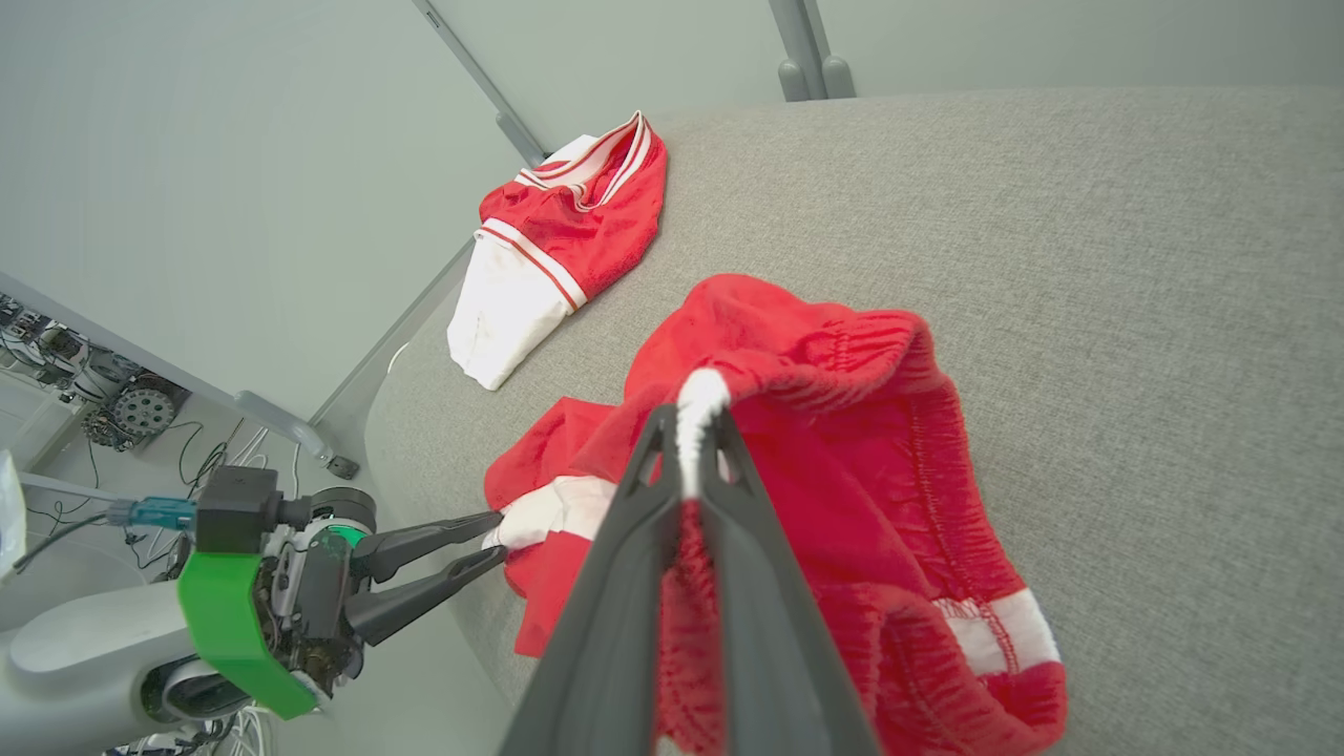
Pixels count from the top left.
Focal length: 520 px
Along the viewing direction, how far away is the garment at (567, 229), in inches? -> 14.6 inches or so.
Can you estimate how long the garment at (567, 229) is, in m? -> It's about 0.225 meters long.
